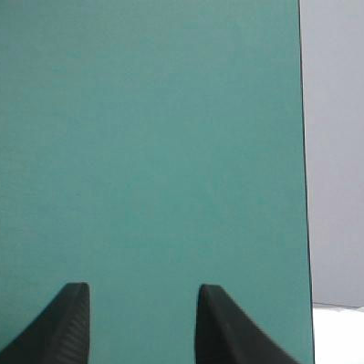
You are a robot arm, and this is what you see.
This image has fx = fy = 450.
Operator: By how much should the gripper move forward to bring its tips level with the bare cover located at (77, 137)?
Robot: About 0.284 m
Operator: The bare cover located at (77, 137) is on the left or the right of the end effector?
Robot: Left
